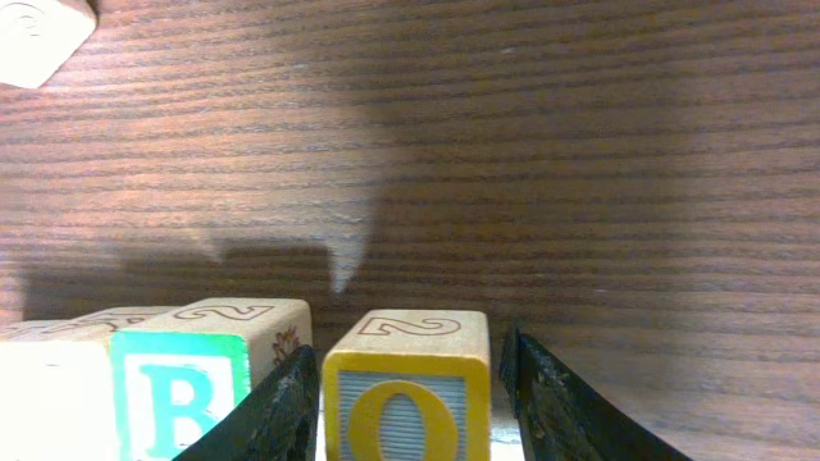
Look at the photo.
Input: Seen from the camera, to align the gripper with the cube at (46,26), should I move the gripper left or right?
Output: left
Input: Between saying the cube at (46,26) is on the photo's right and saying it is on the photo's left, which is accurate, the second or the first?
Output: the second
